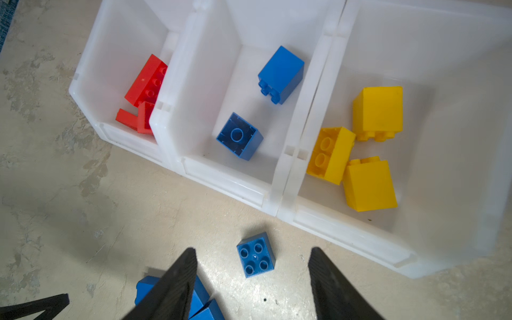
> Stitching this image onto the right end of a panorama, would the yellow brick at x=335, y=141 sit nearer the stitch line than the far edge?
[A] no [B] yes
A
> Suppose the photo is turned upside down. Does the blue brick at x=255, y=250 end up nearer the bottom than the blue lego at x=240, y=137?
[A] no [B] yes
A
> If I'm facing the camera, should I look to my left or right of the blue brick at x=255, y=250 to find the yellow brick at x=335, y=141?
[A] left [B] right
A
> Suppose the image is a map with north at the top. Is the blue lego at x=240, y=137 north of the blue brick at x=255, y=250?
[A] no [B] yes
B
